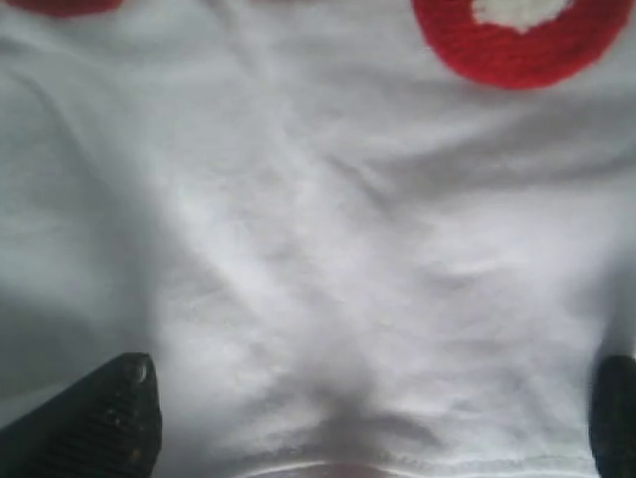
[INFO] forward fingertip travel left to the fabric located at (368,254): 0.009 metres.
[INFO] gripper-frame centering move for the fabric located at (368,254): Left: 0.001 metres, then up: 0.026 metres.
